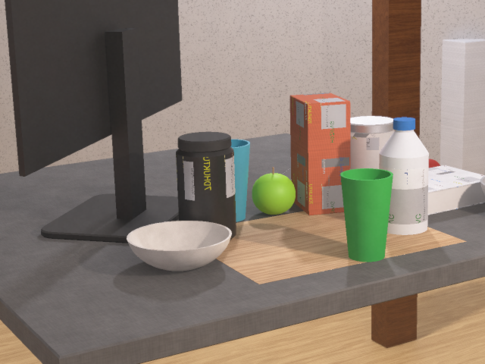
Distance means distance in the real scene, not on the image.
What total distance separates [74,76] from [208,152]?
0.201 m

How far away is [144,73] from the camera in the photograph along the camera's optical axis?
153.6 cm

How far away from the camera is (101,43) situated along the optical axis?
4.523 feet

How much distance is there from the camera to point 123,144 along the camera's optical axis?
141.8 cm

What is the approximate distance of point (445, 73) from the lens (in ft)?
12.907

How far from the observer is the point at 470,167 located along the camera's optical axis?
394.8cm

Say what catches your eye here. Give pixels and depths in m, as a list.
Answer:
- cup [366, 211]: 1.232 m
- bowl [179, 240]: 1.313 m

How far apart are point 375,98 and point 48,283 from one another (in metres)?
1.991

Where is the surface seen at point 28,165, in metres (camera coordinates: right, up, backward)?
(-0.256, 0.019, -1.187)

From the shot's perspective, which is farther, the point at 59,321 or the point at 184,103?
the point at 184,103

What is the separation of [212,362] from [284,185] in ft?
5.807

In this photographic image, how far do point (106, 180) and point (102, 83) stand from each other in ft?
1.202

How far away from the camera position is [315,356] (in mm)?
3154

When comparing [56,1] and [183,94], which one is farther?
[183,94]

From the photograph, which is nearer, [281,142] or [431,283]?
[431,283]

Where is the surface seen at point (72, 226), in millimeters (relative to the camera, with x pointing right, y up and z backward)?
(-242, -63, -1415)

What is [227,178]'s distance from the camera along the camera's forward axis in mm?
1327

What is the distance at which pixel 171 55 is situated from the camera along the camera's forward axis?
165.0 centimetres
